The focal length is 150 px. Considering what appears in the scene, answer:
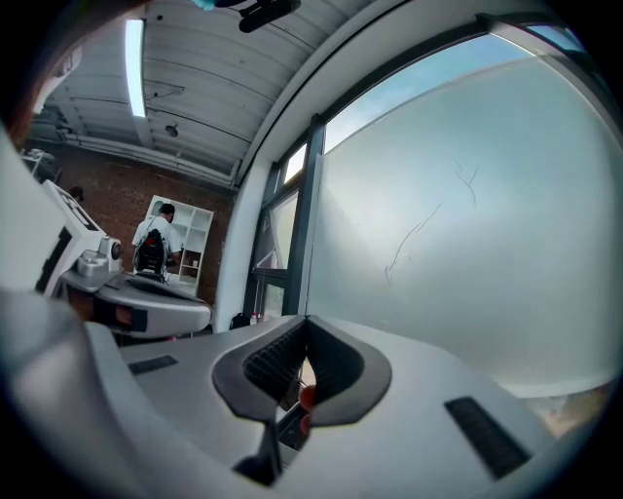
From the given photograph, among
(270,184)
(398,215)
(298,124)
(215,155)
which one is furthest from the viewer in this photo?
(215,155)

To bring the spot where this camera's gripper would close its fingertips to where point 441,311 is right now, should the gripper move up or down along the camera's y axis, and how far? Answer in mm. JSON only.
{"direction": "down", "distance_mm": 138}

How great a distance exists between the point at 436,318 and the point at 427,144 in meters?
0.636

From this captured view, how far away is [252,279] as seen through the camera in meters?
1.516

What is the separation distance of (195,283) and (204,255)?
0.500m

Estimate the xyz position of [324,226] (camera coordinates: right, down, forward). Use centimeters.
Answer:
(8.5, -11.5, 84.5)

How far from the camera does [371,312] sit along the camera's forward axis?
510 millimetres

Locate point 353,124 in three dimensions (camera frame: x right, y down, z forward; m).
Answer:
(0.304, -0.847, 0.825)

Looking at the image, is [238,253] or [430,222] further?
[238,253]

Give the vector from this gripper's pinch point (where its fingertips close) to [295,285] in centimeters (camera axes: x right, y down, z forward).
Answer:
(-7.4, 16.2, 69.5)

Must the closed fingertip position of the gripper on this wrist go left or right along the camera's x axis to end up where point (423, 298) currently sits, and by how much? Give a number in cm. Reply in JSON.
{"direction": "right", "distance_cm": 36.2}

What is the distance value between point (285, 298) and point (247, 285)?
35.23 inches

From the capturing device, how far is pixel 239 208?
1.544 meters

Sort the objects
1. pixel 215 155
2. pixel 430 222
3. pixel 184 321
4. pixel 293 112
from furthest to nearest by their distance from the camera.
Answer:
pixel 215 155
pixel 293 112
pixel 430 222
pixel 184 321

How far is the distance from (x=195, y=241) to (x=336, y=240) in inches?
85.60

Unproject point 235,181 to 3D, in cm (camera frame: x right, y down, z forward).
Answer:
(-129.5, -112.0, 226.9)

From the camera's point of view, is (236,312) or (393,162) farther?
(236,312)

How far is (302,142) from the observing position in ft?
4.602

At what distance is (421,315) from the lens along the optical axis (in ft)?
1.215

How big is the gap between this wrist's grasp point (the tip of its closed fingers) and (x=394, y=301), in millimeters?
477

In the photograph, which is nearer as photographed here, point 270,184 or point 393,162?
point 393,162

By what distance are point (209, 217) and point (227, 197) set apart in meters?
0.609

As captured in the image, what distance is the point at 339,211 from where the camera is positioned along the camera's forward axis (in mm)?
768

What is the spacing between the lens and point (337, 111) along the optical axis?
1.009m

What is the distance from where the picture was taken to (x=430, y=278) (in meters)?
0.375

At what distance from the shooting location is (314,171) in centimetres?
98.9

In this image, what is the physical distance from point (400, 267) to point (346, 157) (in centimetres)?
71.7
